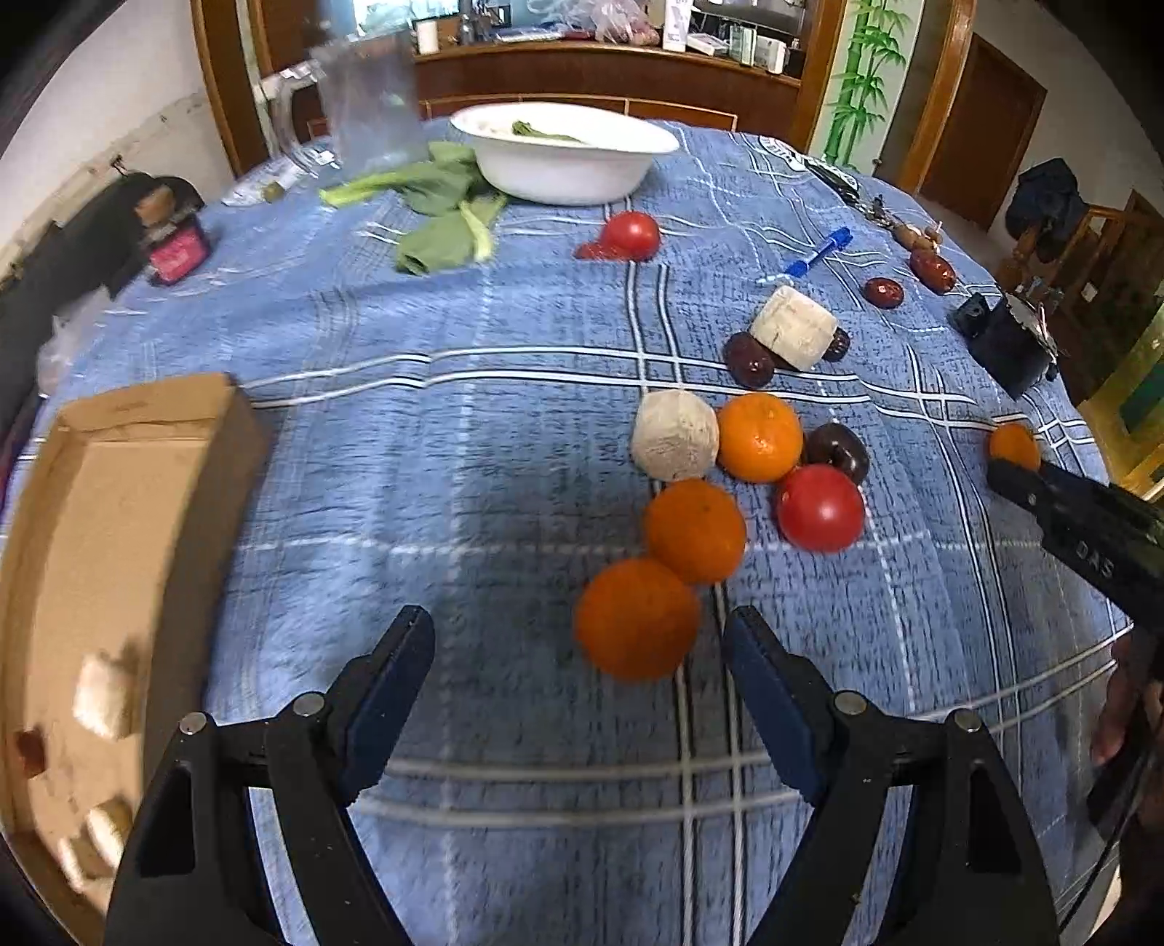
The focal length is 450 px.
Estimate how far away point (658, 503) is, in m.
0.13
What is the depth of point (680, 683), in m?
0.12
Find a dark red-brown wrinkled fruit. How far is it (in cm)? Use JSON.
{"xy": [749, 362], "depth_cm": 17.4}
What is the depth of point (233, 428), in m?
0.13
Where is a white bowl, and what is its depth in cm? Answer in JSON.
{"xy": [616, 152], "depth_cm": 20.0}
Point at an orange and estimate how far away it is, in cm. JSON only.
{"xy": [636, 618], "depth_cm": 11.0}
